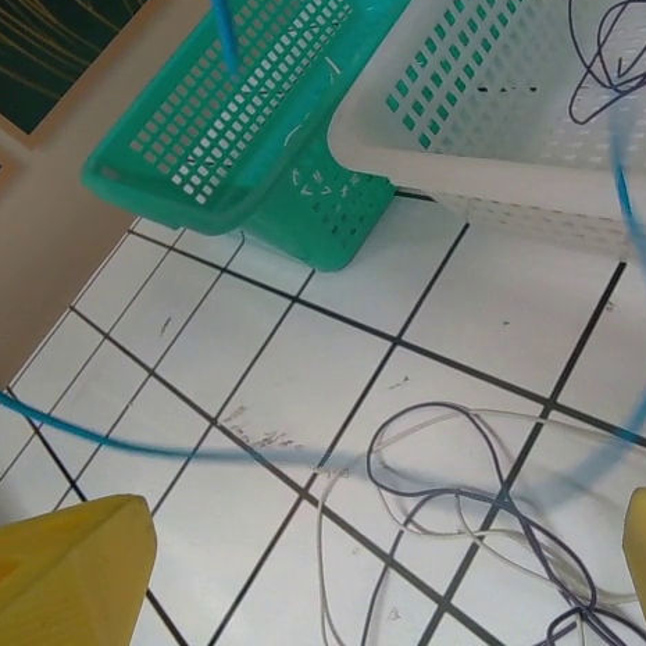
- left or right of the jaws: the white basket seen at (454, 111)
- right
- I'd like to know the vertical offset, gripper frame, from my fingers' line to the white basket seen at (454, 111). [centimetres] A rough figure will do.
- up 4 centimeters
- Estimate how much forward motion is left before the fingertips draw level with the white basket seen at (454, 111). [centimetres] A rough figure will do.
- roughly 26 centimeters
